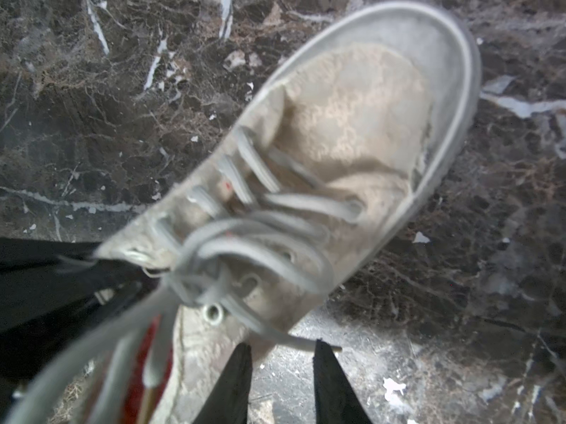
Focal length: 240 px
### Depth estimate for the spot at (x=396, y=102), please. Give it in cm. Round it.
Around 9 cm.

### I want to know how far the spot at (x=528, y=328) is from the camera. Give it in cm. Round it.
12 cm or so.

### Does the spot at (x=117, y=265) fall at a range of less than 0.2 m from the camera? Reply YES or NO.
YES.

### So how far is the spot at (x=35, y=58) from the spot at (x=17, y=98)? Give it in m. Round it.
Best guess: 0.04 m.

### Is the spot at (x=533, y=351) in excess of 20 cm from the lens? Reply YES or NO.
NO.

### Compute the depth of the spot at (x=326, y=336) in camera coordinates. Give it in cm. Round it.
14 cm.

